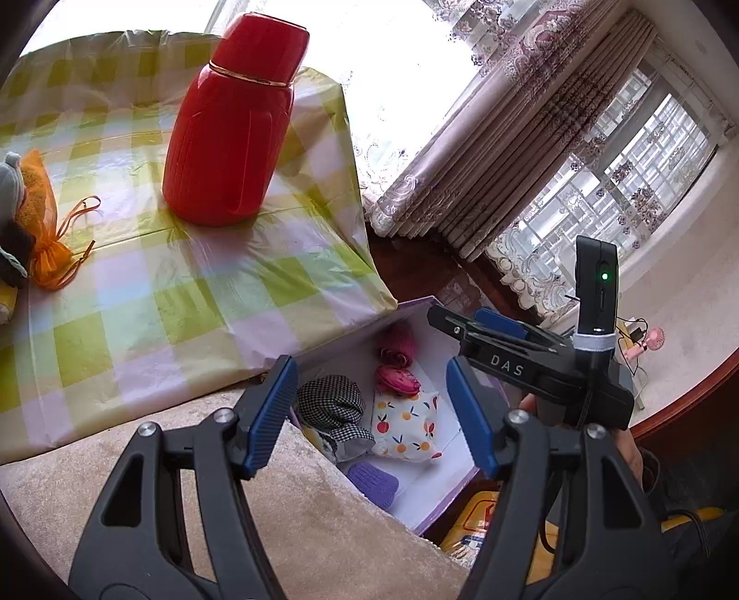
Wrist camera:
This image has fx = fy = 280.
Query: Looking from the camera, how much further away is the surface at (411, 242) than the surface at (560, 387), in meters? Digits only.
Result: 1.716
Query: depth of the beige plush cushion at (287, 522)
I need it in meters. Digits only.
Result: 0.107
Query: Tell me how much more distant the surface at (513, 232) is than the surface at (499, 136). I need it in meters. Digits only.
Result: 0.716
